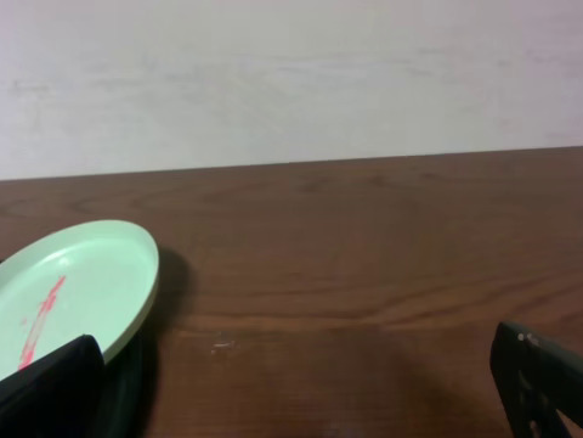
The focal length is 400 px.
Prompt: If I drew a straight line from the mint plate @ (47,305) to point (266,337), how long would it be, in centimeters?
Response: 19.4 cm

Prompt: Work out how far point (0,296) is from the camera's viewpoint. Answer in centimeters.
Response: 34.9 cm

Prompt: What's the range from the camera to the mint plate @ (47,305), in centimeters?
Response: 33.9 cm

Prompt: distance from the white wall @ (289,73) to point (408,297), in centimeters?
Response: 35.7 cm

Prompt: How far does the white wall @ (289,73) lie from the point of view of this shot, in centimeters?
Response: 55.5 cm

